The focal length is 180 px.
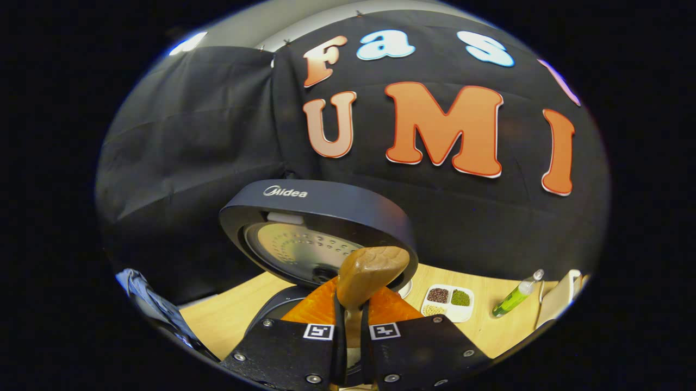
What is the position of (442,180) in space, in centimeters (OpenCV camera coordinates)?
(28.4, -6.5, 47.7)

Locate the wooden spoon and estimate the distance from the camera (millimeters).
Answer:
[365, 279], 84 millimeters

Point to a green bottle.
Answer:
(514, 299)

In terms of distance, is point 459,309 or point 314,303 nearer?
point 314,303

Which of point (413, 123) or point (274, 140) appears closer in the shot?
point (413, 123)

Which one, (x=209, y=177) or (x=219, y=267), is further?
(x=219, y=267)

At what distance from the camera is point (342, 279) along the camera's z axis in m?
0.093

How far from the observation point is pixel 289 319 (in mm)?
71

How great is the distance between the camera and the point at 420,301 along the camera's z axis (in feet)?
1.264

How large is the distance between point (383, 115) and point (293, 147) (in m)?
0.467

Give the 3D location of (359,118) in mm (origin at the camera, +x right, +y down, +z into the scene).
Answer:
(33, -330, 559)

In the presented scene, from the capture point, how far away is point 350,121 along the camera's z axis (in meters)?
0.579

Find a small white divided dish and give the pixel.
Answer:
(448,302)

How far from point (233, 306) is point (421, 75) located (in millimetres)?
1023

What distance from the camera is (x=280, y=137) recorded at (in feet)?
2.534

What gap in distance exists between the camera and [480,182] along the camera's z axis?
406mm

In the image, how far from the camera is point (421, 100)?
419mm

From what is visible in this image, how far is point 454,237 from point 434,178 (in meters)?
0.239

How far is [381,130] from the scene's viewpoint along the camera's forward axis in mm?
529

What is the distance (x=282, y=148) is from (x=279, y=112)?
221 millimetres
